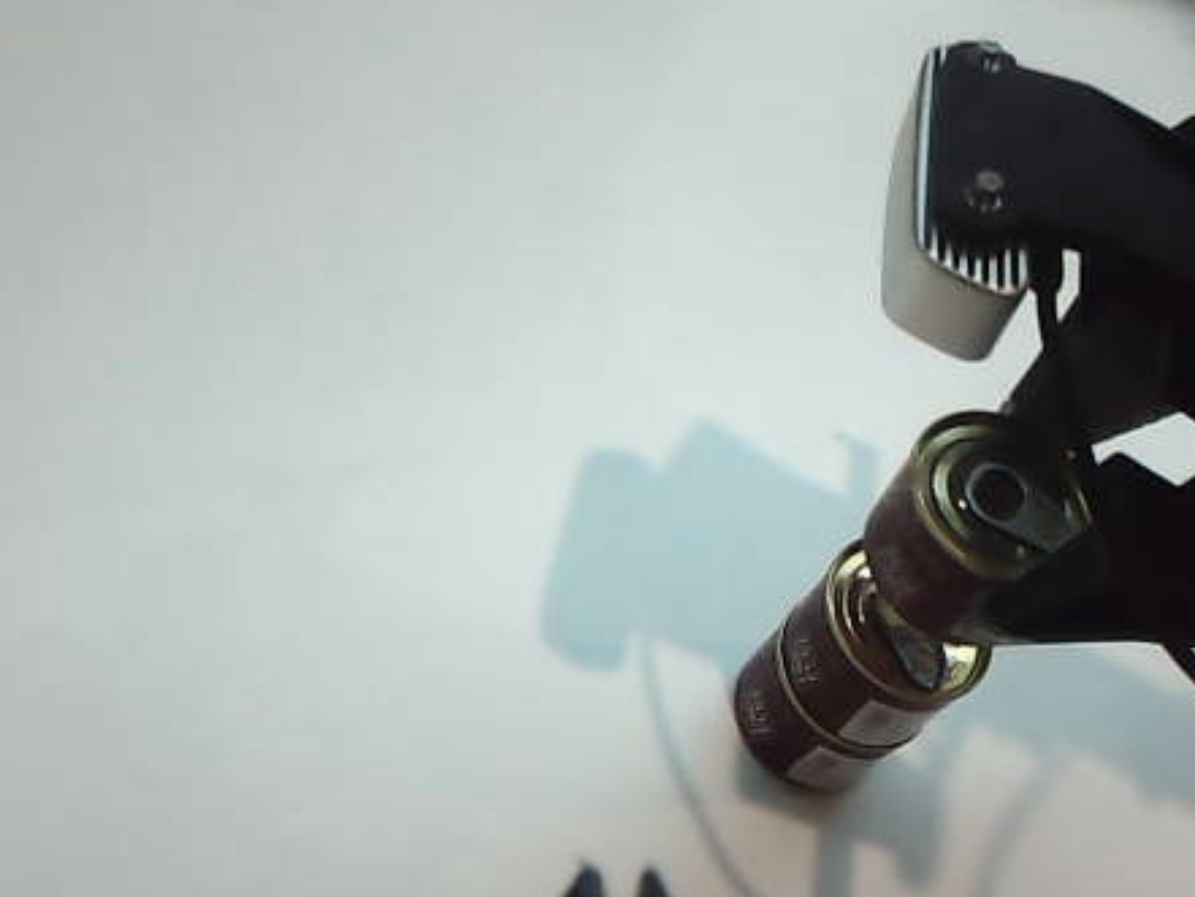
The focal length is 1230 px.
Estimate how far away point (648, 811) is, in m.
0.364
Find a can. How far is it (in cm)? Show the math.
Position in the image: (979, 502)
Opposite edges: (875, 584), (1048, 444)
Apparent span = √((1048 - 875)² + (584 - 444)²) = 223 px
Physical span ≈ 5.9 cm
Depth = focal length · physical span / apparent span = 1230 · 5.9 / 223 = 32.5 cm
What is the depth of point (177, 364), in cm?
38.8
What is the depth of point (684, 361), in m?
0.479
